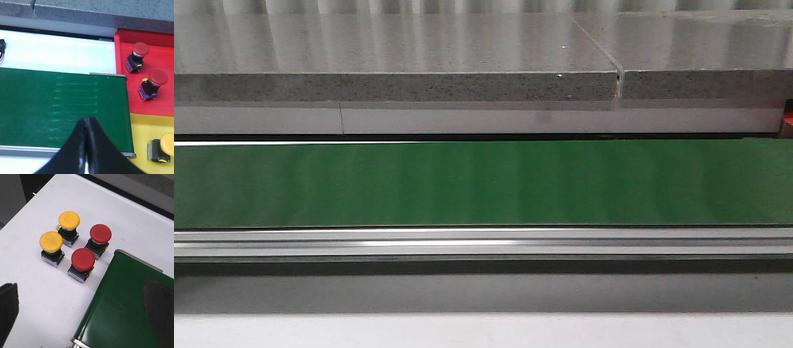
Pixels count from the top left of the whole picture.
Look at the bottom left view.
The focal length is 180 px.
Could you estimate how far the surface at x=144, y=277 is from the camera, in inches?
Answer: 11.3 in
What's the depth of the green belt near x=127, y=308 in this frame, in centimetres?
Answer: 26.5 cm
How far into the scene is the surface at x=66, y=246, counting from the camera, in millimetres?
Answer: 367 mm
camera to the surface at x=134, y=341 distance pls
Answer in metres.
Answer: 0.247 m
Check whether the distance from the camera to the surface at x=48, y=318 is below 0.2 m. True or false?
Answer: false
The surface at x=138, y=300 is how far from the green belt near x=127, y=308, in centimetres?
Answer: 2.0 cm
